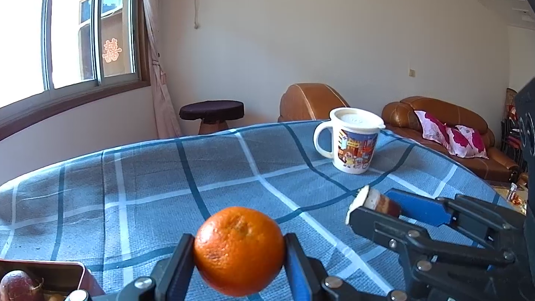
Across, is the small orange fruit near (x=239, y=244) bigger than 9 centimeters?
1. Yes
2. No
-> 2. No
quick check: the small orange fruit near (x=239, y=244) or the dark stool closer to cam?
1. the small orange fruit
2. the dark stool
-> 1. the small orange fruit
